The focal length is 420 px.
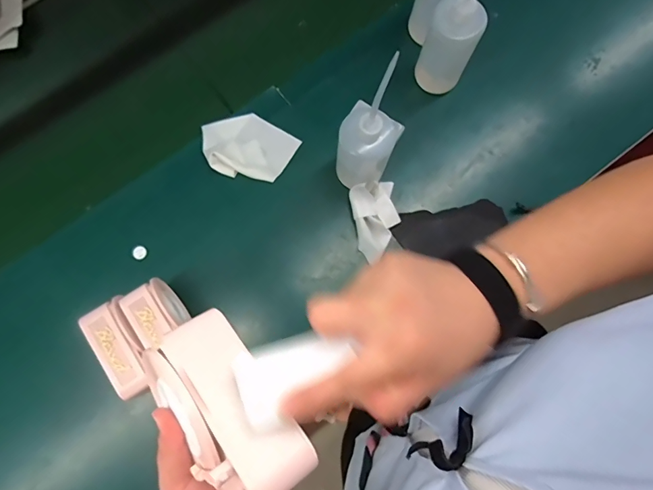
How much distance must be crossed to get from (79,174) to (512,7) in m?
0.838

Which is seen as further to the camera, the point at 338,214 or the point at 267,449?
the point at 338,214

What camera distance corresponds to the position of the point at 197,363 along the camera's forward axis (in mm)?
272

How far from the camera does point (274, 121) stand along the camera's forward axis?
698mm

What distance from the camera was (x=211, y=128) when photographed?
2.281ft

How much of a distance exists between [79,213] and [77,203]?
0.056 ft

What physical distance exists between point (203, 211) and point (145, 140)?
0.152m

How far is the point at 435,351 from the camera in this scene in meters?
0.253

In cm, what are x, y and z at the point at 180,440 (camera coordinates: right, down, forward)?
(-10.3, 13.8, 29.8)

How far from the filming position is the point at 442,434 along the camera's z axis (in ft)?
0.944

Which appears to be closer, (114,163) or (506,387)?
(506,387)

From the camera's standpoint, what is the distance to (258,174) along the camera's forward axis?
67.9 centimetres

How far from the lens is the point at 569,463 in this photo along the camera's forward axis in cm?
21.7

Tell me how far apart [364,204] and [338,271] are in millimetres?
112

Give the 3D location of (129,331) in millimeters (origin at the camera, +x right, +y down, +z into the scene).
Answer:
(-255, 112, 549)

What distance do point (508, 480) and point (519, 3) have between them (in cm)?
87.7

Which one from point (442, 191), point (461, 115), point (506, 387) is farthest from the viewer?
point (461, 115)

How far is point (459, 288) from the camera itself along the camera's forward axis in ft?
0.912

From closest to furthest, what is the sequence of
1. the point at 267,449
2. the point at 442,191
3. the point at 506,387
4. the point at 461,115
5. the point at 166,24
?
the point at 267,449, the point at 506,387, the point at 442,191, the point at 461,115, the point at 166,24

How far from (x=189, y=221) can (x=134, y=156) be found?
0.140 metres

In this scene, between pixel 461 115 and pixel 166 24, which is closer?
pixel 461 115

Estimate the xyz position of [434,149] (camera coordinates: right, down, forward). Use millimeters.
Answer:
(186, -165, 730)

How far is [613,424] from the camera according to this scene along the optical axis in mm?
218
